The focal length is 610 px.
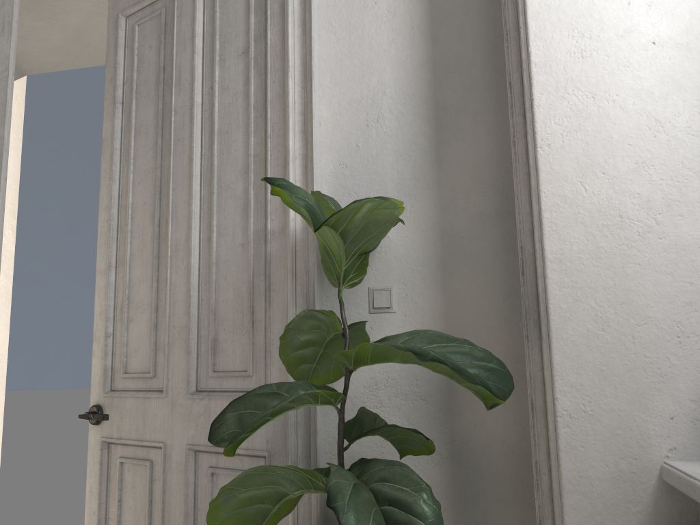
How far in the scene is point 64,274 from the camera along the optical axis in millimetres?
41079

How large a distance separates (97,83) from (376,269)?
41.4 meters

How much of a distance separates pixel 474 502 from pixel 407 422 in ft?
0.91

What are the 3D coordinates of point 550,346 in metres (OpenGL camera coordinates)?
(0.45, -0.17, -1.35)

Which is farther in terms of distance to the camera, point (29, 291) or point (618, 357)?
point (29, 291)

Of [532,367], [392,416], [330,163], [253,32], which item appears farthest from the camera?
[253,32]

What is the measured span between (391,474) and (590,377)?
48 cm

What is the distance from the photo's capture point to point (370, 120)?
190cm

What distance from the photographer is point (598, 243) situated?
136 cm

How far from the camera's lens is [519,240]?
4.91 feet

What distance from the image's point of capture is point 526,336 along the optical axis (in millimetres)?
1457

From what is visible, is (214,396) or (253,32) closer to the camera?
(214,396)

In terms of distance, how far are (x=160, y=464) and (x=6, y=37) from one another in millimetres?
1679

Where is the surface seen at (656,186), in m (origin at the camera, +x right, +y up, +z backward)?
(0.68, 0.18, -1.35)

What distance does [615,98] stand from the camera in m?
1.40

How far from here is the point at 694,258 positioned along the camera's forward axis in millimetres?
1311

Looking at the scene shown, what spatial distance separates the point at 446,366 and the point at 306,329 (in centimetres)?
55

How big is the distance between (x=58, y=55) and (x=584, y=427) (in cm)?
319

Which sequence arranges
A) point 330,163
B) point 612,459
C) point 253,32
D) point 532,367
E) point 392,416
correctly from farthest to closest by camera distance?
point 253,32 → point 330,163 → point 392,416 → point 532,367 → point 612,459

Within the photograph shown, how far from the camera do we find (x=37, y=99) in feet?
123

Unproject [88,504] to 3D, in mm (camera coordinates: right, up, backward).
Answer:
(-1005, -909, -2330)

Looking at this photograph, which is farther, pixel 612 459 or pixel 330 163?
pixel 330 163

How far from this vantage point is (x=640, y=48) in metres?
1.40
